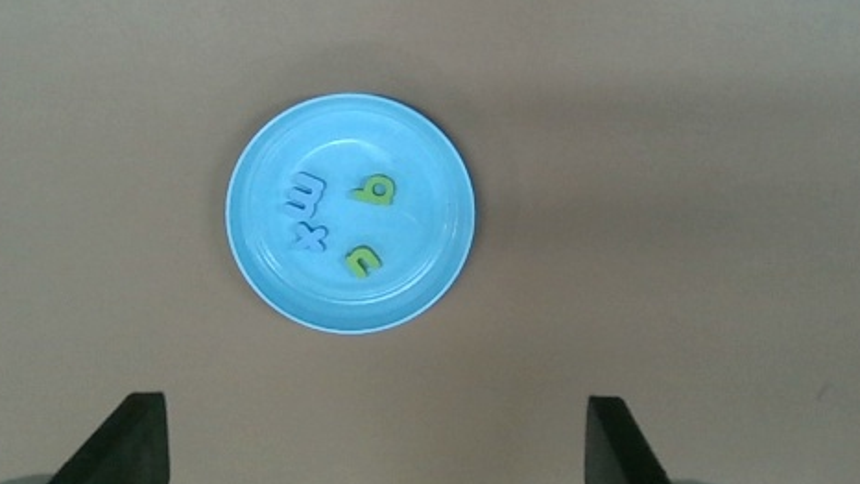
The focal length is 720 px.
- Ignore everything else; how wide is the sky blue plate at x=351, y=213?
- ~19.8 cm
